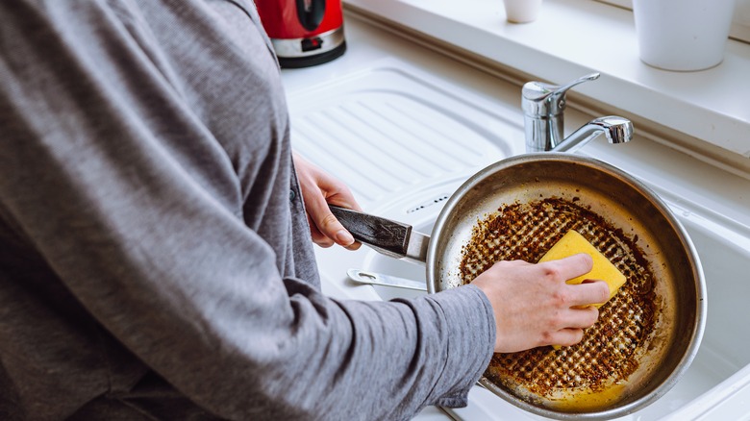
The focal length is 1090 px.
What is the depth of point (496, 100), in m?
1.53
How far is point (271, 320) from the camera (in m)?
0.80
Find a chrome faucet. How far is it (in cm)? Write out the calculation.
Position in the image: (553, 119)
Opposite edges: (522, 108), (632, 136)
Apparent span = √((632 − 522)² + (136 − 108)²) = 114 px
Actual span ≈ 13.0 cm
Distance from the camera = focal length × actual span / apparent span = 1090 × 13.0 / 114 = 124.3 cm
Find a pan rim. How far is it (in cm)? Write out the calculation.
Position in the image: (672, 227)
Opposite edges: (476, 173), (686, 369)
Apparent span = √((686 − 476)² + (369 − 173)²) = 287 px
Actual span ≈ 27.2 cm
Distance from the camera = focal length × actual span / apparent span = 1090 × 27.2 / 287 = 103.3 cm
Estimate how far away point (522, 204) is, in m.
1.13
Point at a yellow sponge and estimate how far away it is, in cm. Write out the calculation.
Position in the image: (599, 261)
Opposite edges: (558, 241), (621, 285)
Apparent span = √((621 − 558)² + (285 − 241)²) = 77 px
Actual span ≈ 7.5 cm
Distance from the camera = focal length × actual span / apparent span = 1090 × 7.5 / 77 = 106.2 cm
